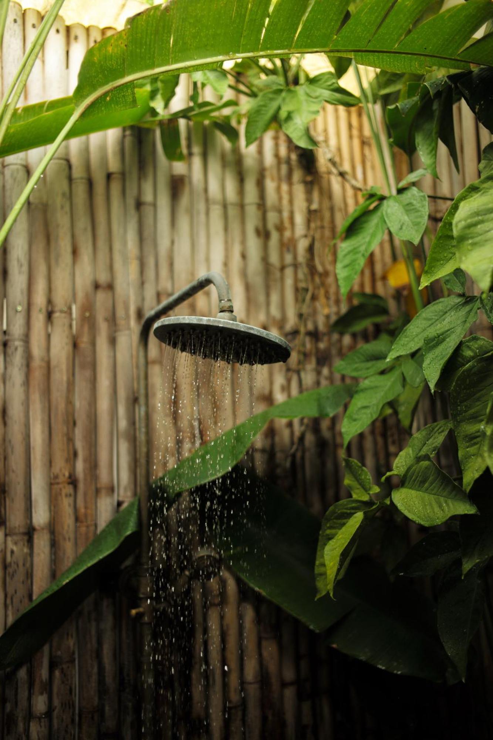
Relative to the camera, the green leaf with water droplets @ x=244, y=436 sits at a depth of 1.4 m.
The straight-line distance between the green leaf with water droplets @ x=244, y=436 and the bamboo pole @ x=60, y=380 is 0.3 m.
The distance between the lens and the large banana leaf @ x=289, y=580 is 1.5 m.
